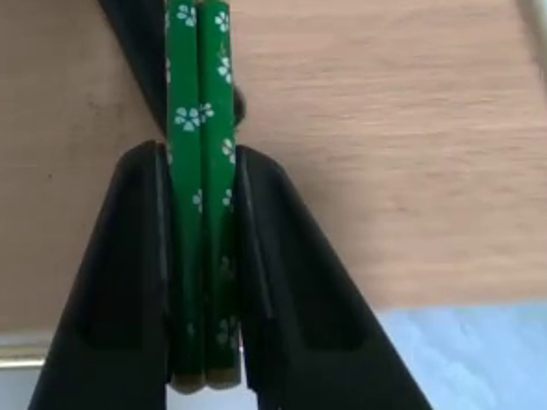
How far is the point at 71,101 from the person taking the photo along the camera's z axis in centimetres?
17.1

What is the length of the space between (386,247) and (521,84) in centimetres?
6.8

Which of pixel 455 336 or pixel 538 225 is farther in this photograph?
pixel 455 336

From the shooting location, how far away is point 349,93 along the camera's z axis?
0.190 m

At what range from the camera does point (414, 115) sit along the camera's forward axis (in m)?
0.192

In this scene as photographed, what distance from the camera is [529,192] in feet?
0.628

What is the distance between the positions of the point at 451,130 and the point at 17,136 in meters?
0.128

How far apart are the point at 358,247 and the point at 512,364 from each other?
36.83 inches

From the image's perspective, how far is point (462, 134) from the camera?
0.634ft

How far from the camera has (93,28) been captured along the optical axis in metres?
0.177

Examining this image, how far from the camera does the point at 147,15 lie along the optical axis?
0.547 ft

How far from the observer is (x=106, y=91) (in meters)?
0.173

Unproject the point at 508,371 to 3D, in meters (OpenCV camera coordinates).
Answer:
(0.349, 0.253, 1.018)

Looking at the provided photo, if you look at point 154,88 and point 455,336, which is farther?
point 455,336

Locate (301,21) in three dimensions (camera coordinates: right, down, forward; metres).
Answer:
(0.008, -0.058, 0.193)

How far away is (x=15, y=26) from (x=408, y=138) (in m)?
0.123

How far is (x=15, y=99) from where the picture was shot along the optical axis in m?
0.167

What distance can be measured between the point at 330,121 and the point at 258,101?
0.022 meters

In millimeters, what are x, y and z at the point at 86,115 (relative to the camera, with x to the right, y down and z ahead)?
(-55, -26, 171)

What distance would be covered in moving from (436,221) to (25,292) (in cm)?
11.7
